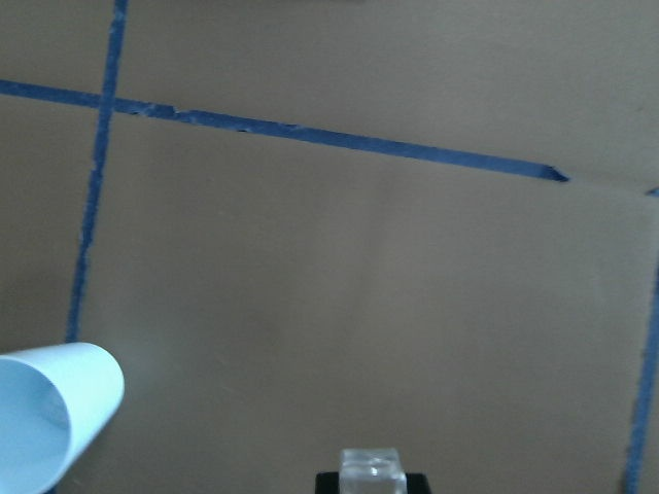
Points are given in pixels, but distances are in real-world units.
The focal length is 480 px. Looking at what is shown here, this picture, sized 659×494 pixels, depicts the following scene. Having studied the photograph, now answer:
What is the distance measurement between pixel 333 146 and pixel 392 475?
0.751ft

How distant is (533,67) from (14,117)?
36.1 cm

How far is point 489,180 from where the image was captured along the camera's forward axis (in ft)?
1.063

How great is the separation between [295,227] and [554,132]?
7.39 inches

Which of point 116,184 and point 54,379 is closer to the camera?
point 54,379

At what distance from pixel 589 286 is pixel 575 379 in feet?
0.210

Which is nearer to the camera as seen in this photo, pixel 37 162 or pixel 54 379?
pixel 54 379

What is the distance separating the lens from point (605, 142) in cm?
32.1

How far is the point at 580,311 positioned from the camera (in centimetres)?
32.3

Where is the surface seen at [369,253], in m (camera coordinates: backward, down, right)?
(-0.327, 0.006, 0.026)

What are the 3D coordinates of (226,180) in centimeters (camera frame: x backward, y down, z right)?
(-32.9, -4.5, -7.2)

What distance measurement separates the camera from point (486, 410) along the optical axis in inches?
12.81

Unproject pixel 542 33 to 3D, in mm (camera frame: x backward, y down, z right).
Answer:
(-322, -144, 143)

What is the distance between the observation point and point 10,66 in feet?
1.090

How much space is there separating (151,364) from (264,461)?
0.338 ft

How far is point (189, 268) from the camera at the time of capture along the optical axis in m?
0.330

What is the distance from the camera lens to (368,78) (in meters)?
0.325

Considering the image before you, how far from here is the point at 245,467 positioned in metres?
0.330

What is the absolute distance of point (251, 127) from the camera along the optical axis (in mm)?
328

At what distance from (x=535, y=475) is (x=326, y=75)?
1.014ft
